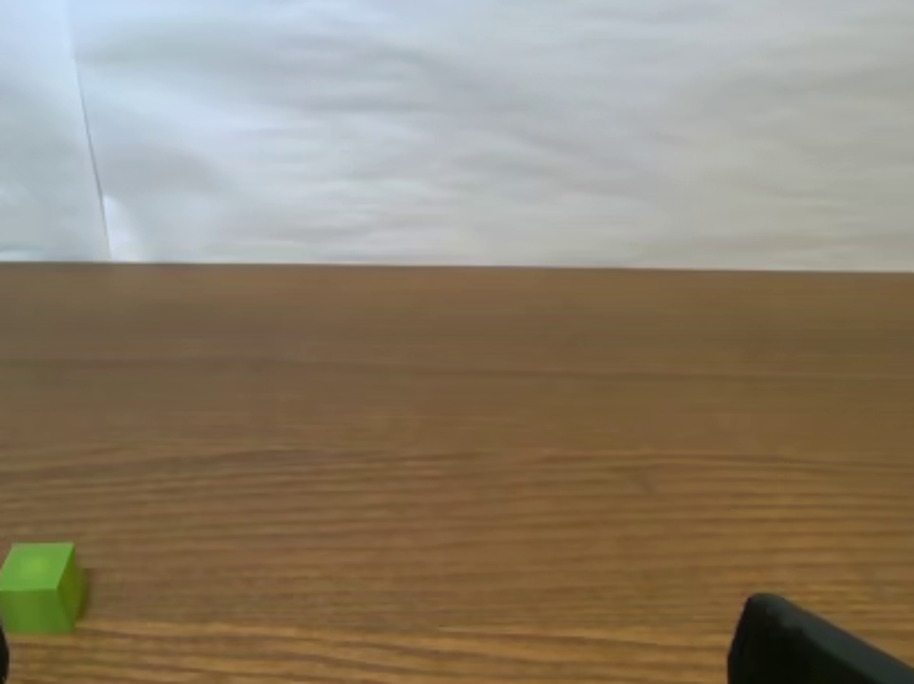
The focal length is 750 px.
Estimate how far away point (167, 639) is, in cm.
30.3
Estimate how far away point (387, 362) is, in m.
0.49
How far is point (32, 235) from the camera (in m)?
0.62
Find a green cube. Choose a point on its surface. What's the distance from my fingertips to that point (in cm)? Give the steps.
Where the fingertips would meet: at (370, 623), depth ~ 9.8 cm
Green cube: at (39, 578), depth ~ 29.6 cm
Forward = object depth - fingertip depth = 29.6 - 9.8 = 19.8 cm
Right of the fingertips ~ -13.1 cm
Down from the fingertips ~ 4.1 cm
Total distance = sqrt(forward**2 + right**2 + down**2) = sqrt(19.8**2 + (-13.1)**2 + 4.1**2) = 24.1 cm
